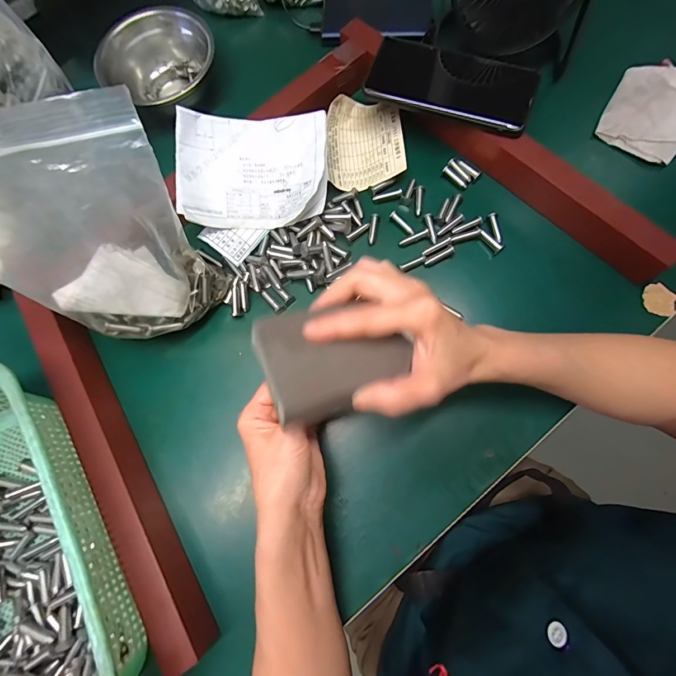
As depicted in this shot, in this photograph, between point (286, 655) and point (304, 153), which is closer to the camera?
point (286, 655)

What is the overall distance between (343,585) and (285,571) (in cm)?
7.3

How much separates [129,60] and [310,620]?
557 mm

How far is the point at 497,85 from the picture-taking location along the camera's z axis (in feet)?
1.418

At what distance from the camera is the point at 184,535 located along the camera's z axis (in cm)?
29.6

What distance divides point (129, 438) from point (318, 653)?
231 mm

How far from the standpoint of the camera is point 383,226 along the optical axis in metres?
0.349

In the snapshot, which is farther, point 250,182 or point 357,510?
point 250,182

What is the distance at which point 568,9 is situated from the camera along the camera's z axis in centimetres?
34.5

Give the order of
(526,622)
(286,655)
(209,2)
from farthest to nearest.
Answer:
1. (209,2)
2. (286,655)
3. (526,622)

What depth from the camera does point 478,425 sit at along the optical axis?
29.7cm

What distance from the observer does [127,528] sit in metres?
0.263

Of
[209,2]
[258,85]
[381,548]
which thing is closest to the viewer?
[381,548]

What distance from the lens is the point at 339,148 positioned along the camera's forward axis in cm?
37.6

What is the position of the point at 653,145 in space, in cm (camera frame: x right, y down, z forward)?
(31.9, -19.4, 34.2)

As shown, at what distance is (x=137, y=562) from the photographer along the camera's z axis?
25.7 cm

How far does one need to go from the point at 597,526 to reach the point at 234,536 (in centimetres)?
29.2

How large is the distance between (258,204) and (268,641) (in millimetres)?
362

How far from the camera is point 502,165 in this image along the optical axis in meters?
0.338

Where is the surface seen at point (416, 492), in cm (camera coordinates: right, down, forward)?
(6.8, 13.4, 29.4)

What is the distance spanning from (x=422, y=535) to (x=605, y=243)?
0.305 meters

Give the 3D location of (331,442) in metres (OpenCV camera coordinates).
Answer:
(-0.006, 0.095, 0.307)

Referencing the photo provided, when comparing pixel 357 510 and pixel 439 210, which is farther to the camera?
pixel 439 210
